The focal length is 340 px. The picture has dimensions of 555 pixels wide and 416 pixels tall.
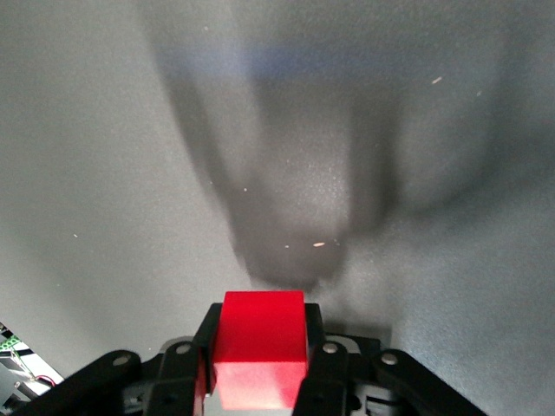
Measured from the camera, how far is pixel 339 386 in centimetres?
9.0

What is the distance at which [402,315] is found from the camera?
0.160 m

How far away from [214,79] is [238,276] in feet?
0.323

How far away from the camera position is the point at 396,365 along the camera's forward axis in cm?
10.4

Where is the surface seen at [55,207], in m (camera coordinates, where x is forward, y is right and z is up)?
(0.177, -0.119, 0.001)

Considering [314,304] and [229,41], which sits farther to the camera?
[314,304]

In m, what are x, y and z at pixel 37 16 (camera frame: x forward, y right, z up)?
(0.115, -0.084, 0.067)

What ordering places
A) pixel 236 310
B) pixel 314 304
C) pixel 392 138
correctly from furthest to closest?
pixel 314 304 → pixel 236 310 → pixel 392 138

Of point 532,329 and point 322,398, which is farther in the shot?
point 532,329

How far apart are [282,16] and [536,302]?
146mm

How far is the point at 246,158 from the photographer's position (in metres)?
0.129

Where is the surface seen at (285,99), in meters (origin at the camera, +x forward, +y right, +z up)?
(0.112, 0.002, 0.037)

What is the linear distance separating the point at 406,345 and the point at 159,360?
0.122 metres

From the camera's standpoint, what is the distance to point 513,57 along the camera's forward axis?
0.089 m

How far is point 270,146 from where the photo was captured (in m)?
0.124

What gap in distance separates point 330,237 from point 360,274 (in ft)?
0.080

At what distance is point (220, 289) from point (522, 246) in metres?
0.140

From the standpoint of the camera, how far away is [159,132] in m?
0.132

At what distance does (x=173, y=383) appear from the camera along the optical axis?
0.092m

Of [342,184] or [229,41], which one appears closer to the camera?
[229,41]

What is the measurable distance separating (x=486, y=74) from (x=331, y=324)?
0.133m

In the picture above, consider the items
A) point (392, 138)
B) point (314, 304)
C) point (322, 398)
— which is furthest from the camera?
point (314, 304)

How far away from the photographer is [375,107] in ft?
0.348
